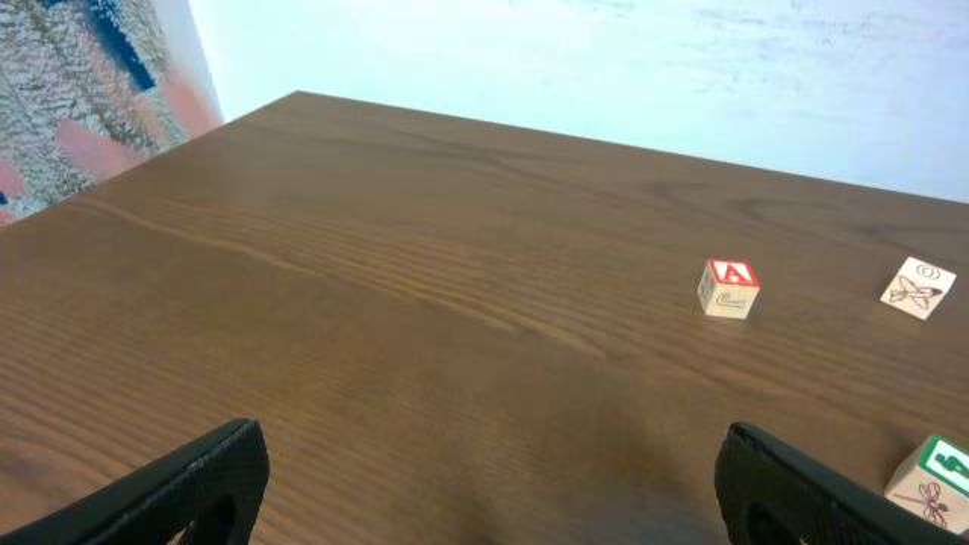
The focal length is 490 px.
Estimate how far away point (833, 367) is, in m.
0.321
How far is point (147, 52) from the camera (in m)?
0.722
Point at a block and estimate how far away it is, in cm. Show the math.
Pixel: (919, 286)
Edge pixels: (905, 313), (929, 265)
Apparent size = √((929 - 905)² + (313 - 265)²) = 54 px
True size ≈ 3.8 cm
Distance = focal length × true size / apparent size = 490 × 3.8 / 54 = 34.5 cm
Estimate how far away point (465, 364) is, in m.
0.316
